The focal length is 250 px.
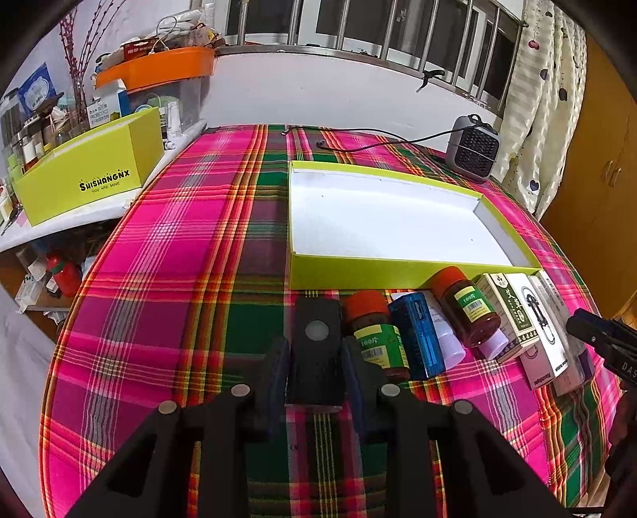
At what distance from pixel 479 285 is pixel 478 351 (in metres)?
0.06

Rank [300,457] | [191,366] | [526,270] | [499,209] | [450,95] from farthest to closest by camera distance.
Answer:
1. [450,95]
2. [499,209]
3. [526,270]
4. [191,366]
5. [300,457]

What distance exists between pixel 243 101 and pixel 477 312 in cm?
76.6

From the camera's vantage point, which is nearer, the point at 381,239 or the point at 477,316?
the point at 477,316

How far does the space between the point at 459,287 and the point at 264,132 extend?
47.5 centimetres

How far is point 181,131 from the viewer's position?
439 mm

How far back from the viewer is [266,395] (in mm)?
76

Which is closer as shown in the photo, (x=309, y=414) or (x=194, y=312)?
(x=309, y=414)

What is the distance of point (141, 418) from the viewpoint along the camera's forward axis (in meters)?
0.10

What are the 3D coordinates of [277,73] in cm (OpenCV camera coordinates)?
(-11.1, -59.6, 51.6)

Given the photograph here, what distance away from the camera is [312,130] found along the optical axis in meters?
0.48

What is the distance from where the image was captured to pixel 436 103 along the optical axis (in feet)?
2.01

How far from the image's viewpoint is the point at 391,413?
69mm

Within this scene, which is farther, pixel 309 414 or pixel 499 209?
pixel 499 209

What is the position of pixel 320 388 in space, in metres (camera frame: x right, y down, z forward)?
(0.002, 0.049, 0.103)

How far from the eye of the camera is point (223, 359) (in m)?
0.14

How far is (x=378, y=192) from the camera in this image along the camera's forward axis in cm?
28.6

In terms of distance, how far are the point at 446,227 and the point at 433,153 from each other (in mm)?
385

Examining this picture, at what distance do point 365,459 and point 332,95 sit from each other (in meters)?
0.82

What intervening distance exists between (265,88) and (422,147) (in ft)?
1.57

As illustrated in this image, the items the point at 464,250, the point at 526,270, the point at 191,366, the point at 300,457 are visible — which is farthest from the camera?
the point at 464,250

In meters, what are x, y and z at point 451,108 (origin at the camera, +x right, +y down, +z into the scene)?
(0.491, -0.622, 0.622)

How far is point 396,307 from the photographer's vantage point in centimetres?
14.8
